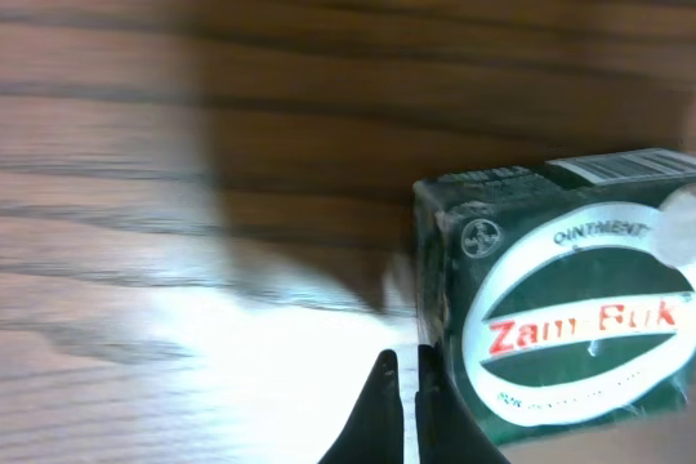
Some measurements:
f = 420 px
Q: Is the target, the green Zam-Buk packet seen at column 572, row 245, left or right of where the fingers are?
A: Going by the photo, right.
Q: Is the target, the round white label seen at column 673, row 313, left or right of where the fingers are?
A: Going by the photo, right.
